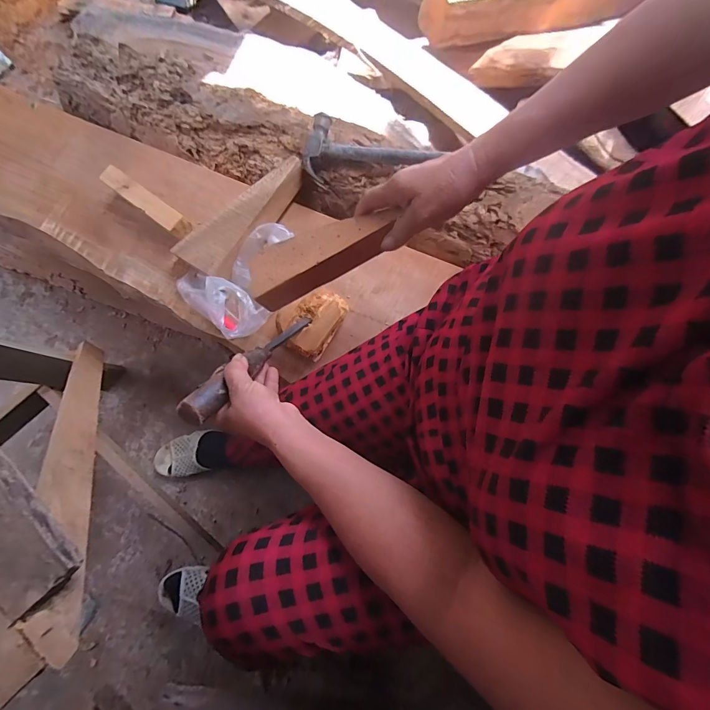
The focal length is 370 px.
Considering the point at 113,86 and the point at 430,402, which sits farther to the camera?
the point at 113,86

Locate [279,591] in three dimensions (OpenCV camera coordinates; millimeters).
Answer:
(-59, 188, 294)

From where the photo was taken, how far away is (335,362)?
0.49 m

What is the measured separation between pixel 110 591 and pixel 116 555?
0.242ft

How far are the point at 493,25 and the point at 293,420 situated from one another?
1083mm

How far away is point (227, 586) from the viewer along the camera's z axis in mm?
299

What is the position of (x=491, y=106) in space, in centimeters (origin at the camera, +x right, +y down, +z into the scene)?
(32.2, -58.9, 87.8)

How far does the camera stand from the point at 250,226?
595 millimetres

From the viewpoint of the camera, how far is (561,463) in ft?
0.57

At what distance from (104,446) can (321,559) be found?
64.9 cm

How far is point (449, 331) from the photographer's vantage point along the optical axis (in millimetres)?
348

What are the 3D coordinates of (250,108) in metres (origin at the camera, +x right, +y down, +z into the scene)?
(-0.198, -0.469, 0.704)

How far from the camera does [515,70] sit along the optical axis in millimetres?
946

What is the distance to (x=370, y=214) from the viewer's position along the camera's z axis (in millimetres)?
391

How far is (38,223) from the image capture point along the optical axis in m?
0.75

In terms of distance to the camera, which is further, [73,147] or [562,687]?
[73,147]

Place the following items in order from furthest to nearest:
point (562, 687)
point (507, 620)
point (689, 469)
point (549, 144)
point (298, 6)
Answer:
point (298, 6) > point (549, 144) > point (507, 620) > point (562, 687) > point (689, 469)

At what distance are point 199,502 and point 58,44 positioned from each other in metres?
1.51

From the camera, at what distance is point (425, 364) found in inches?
14.15

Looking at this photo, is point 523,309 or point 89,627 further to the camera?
point 89,627

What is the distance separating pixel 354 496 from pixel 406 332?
20.9cm

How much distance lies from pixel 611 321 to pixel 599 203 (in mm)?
66

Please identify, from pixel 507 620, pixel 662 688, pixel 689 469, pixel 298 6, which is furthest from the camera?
pixel 298 6
